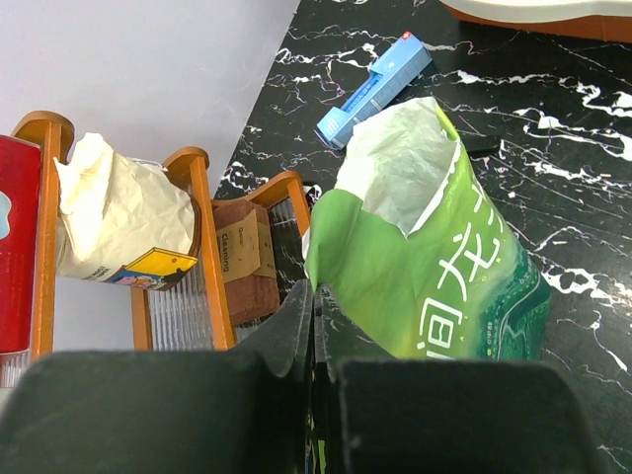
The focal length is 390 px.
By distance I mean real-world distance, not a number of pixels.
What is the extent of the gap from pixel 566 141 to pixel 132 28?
51.7cm

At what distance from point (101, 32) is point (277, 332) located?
1.701 ft

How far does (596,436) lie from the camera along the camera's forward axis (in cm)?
31.1

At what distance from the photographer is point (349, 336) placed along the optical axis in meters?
0.091

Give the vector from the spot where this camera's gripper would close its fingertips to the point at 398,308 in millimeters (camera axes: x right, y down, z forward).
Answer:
(39, 12, 27)

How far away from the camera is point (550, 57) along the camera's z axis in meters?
0.397

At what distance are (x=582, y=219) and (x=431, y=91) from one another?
22.7cm

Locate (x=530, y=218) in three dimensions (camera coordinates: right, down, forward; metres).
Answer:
(0.209, -0.022, 0.374)

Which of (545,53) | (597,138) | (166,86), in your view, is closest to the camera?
(597,138)

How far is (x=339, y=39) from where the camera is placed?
0.576m

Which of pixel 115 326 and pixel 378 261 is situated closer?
pixel 378 261

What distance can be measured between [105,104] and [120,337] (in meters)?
0.343

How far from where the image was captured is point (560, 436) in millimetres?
30

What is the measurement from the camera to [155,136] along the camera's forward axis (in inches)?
21.63

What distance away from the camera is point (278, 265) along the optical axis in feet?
1.782

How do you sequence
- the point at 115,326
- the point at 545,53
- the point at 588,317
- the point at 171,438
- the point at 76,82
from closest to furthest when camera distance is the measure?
the point at 171,438 → the point at 588,317 → the point at 545,53 → the point at 76,82 → the point at 115,326

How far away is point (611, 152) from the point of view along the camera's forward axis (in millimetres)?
348

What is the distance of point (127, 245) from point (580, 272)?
40.5 centimetres

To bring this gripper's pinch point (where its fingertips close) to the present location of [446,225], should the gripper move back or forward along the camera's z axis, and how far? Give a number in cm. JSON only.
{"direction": "forward", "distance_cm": 5.2}

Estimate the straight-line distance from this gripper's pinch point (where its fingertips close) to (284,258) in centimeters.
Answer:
39.4

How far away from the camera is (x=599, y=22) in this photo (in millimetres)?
338

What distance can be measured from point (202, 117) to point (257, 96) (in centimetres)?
11.1

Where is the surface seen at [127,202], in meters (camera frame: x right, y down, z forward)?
(-0.165, -0.033, 0.333)

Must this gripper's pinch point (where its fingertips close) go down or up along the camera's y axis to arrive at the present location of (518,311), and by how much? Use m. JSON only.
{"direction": "down", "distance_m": 0.030}

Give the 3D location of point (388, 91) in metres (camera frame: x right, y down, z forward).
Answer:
(0.089, -0.187, 0.481)

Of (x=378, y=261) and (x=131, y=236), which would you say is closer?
(x=378, y=261)

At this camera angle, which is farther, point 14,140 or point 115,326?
point 115,326
